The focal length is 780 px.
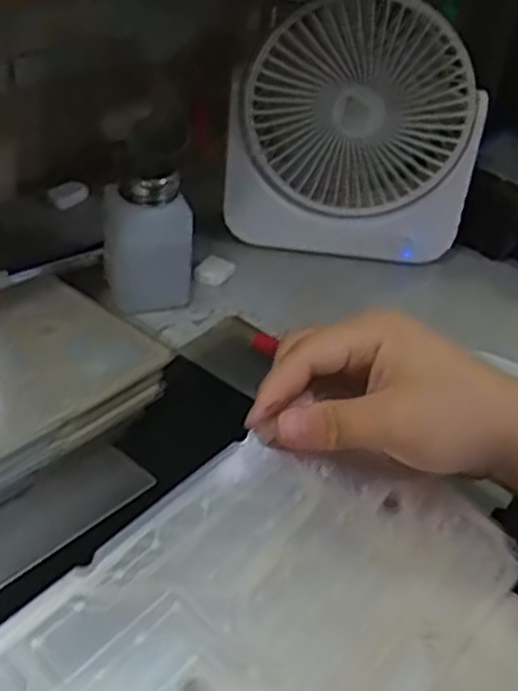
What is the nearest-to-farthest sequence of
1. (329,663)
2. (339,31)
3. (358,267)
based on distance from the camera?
(329,663), (339,31), (358,267)

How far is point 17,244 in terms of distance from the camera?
639 mm

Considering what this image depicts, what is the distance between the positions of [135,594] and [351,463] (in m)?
0.123

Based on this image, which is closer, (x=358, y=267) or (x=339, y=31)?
(x=339, y=31)

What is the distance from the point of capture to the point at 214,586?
1.015ft

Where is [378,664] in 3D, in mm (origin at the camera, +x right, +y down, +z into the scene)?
(48, 128, 309)

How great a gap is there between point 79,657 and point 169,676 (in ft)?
0.109

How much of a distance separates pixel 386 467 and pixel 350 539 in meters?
0.043

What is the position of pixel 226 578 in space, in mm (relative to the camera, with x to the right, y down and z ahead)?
(-13, 94, 313)

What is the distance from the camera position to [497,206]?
0.666 m

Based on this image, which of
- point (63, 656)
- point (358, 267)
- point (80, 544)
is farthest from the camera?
point (358, 267)

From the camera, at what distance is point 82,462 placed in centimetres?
44.2

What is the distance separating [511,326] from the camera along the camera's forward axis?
0.637 meters

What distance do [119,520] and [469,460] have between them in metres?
0.191

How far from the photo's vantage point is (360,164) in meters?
0.607

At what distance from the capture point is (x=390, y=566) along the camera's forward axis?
34.2 centimetres

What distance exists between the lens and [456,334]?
0.647 meters

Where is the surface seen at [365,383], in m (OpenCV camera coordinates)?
(0.051, 0.018, 0.368)

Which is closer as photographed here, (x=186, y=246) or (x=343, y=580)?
(x=343, y=580)

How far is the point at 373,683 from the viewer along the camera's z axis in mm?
302

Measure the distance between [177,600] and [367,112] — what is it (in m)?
0.406

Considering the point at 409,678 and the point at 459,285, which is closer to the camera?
the point at 409,678

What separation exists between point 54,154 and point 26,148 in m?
0.027
